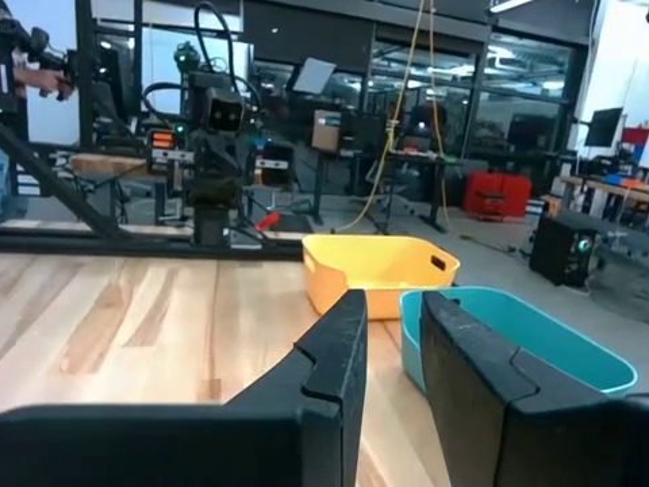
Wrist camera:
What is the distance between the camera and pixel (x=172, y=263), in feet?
2.4 feet

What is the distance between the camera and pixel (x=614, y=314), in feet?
9.3 feet

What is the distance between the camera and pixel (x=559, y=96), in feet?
17.3 feet

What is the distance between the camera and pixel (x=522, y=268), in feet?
11.8 feet

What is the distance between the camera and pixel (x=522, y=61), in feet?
16.9 feet

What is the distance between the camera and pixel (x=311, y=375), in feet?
0.2 feet

